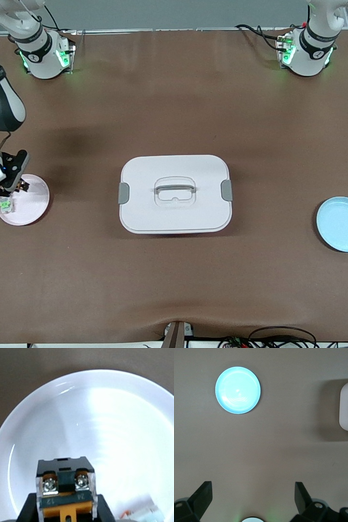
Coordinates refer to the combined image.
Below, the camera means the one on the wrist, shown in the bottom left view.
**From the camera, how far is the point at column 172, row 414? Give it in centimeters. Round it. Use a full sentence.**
The camera sees the point at column 172, row 414 at a depth of 22 centimeters.

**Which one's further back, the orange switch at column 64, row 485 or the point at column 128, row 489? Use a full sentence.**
In terms of distance to the camera, between the orange switch at column 64, row 485 and the point at column 128, row 489 the larger belongs to the point at column 128, row 489.

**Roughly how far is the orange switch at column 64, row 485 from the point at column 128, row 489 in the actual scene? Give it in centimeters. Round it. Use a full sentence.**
The point at column 128, row 489 lies at a distance from the orange switch at column 64, row 485 of about 12 centimeters.

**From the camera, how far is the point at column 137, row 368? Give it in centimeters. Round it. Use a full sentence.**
The point at column 137, row 368 appears at a camera distance of 22 centimeters.

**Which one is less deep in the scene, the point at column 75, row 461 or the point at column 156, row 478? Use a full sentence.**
Of the point at column 75, row 461 and the point at column 156, row 478, the lower depth value goes to the point at column 75, row 461.

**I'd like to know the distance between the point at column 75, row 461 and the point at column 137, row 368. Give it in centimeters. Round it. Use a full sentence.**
The actual distance between the point at column 75, row 461 and the point at column 137, row 368 is close to 11 centimeters.

